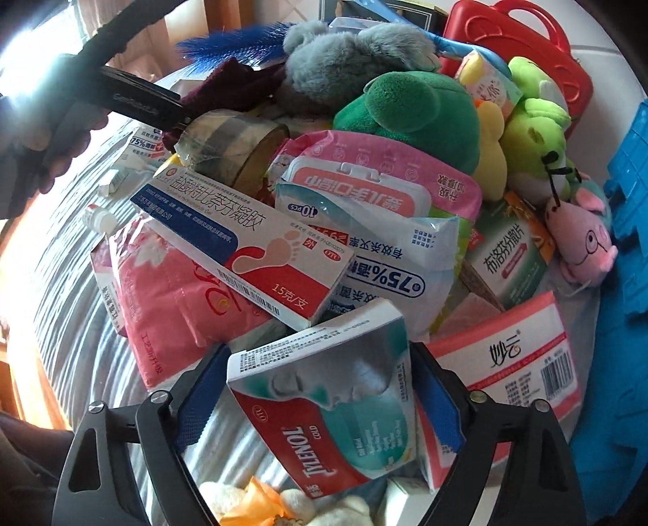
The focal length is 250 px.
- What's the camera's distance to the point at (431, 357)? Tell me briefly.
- It's about 0.090 meters away.
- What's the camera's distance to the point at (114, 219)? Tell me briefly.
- It's about 0.198 meters away.
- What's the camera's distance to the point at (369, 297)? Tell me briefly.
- It's about 0.120 meters away.
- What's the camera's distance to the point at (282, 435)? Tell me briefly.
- It's about 0.089 meters away.
